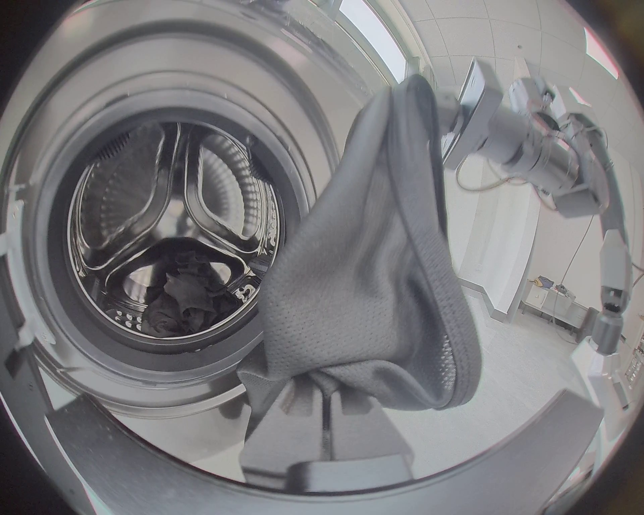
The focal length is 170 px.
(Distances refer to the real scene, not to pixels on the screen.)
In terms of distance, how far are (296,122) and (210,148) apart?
31.1 centimetres

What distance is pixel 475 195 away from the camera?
1.541 meters

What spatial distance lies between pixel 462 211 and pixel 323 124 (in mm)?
2260

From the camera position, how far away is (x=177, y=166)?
0.280m

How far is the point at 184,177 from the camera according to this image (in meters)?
0.297

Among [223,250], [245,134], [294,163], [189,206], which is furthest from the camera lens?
[223,250]

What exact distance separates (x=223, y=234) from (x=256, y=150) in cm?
32.2

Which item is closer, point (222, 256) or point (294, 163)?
point (294, 163)

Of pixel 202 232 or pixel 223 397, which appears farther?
pixel 202 232

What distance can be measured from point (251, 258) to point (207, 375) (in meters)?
0.363

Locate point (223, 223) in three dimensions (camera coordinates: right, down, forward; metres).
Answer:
(-0.254, -0.087, 0.412)

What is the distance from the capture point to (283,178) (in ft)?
0.622

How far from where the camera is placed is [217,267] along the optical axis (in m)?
0.433

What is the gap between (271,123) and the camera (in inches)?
5.87

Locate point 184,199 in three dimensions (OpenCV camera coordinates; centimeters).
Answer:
(-30.3, -12.7, 31.3)

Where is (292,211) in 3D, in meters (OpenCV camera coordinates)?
(-0.039, -0.061, 0.226)

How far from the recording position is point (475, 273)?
6.111 feet

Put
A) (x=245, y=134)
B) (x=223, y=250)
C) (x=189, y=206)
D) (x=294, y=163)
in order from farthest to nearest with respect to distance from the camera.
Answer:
(x=223, y=250) → (x=189, y=206) → (x=294, y=163) → (x=245, y=134)

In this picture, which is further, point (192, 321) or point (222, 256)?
point (222, 256)

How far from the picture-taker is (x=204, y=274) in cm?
31.5

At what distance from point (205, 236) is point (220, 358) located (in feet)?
0.989

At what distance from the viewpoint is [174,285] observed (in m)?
0.255

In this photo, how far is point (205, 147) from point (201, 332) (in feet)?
1.315
